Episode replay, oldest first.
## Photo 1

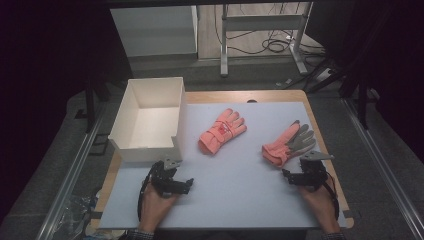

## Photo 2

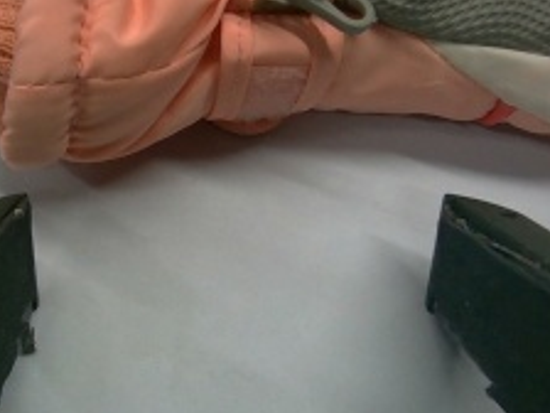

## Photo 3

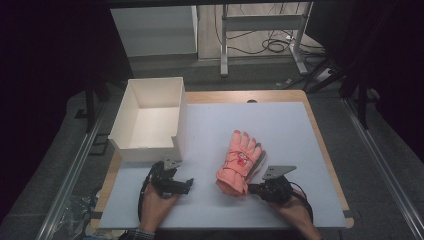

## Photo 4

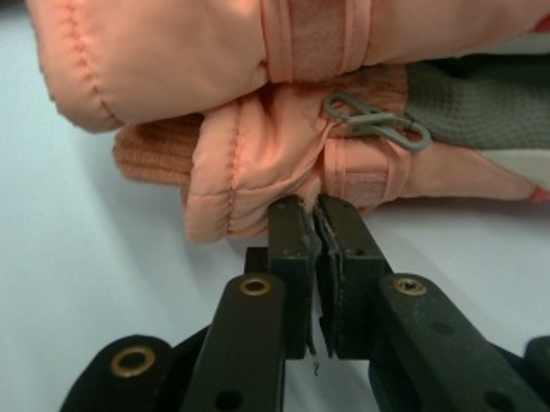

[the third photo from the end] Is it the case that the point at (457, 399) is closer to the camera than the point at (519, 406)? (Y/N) N
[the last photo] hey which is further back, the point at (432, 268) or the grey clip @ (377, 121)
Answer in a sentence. It's the point at (432, 268).
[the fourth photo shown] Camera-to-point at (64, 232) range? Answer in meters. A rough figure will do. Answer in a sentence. I'd estimate 0.15 m.
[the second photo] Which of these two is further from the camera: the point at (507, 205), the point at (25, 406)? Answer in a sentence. That would be the point at (507, 205).
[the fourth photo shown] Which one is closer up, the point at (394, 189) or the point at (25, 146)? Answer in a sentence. I'd say the point at (394, 189).
